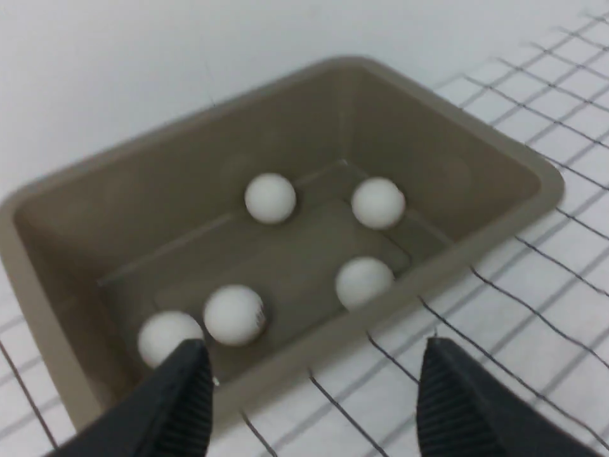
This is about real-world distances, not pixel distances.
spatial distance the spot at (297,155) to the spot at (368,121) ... 0.068 m
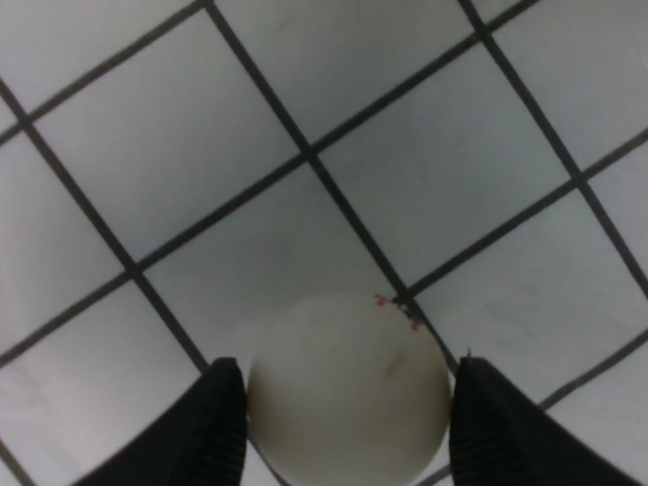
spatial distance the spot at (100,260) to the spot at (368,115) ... 0.072 m
